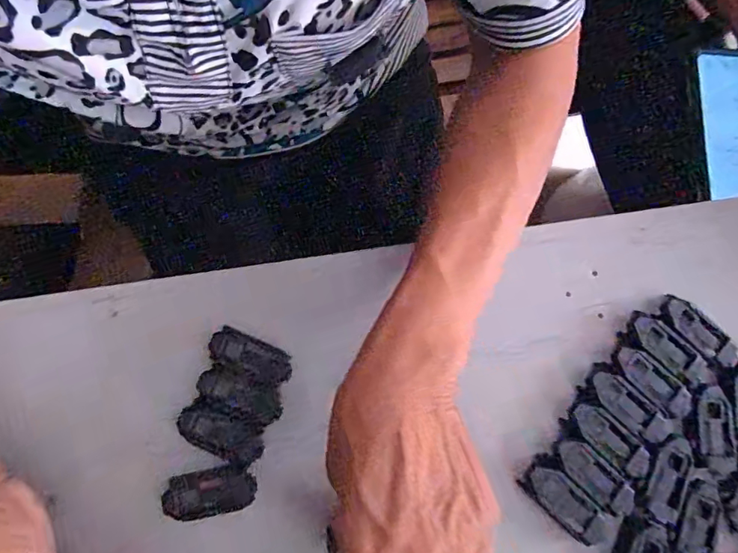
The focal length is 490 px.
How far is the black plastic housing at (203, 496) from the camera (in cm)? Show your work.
Endpoints: (160, 503), (256, 482)
Physical span: about 5.5 cm
Span in pixels = sqrt((256 - 160)^2 + (503 - 482)^2) = 98 px
Distance from the camera = focal length * physical span / span in pixels = 490 * 5.5 / 98 = 27.5 cm
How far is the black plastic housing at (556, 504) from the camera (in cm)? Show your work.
Endpoints: (528, 464), (602, 539)
Physical span: about 6.0 cm
Span in pixels = sqrt((602 - 528)^2 + (539 - 464)^2) = 105 px
Distance from the camera = focal length * physical span / span in pixels = 490 * 6.0 / 105 = 28.0 cm
